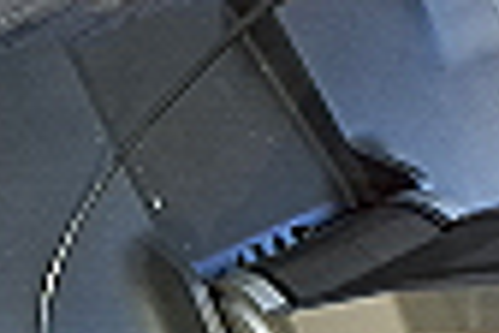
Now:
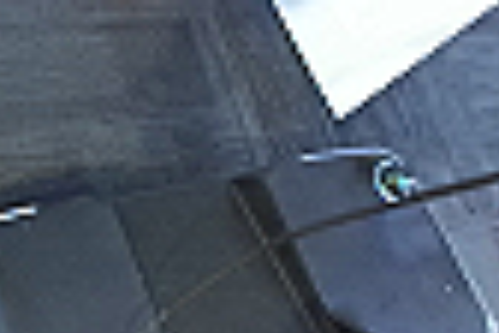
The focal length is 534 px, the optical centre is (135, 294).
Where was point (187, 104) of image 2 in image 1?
out of view
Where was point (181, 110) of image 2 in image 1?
out of view
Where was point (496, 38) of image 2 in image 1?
out of view
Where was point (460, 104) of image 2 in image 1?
out of view
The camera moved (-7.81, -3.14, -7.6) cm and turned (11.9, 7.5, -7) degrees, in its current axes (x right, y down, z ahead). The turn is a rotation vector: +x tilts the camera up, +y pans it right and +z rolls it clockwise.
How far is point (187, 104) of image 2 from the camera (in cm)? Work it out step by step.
Match in image 1: out of view, so can't triangulate
Estimated depth ≈ 93.1 cm
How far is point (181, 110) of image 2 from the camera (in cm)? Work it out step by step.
Match in image 1: out of view, so can't triangulate
Estimated depth ≈ 92.3 cm
